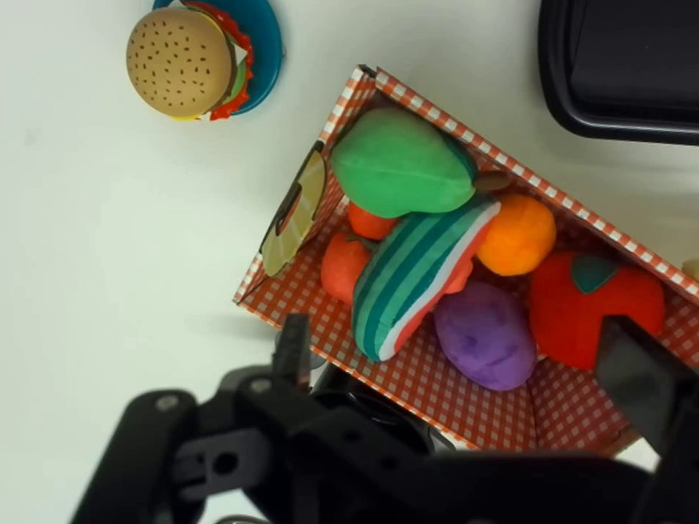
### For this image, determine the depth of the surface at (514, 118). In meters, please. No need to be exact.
About 0.36 m.

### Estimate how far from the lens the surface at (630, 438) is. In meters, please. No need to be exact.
About 0.33 m.

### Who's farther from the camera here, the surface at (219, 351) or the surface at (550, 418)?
The surface at (219, 351).

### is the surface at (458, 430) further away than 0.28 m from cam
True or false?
True.

